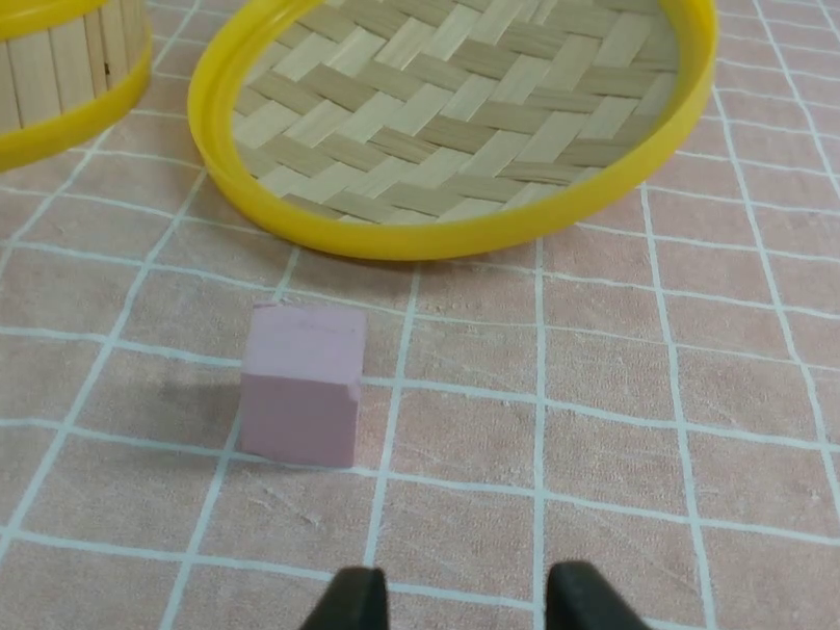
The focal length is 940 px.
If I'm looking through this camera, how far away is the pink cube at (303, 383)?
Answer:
About 265 mm
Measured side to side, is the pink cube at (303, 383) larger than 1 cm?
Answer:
Yes
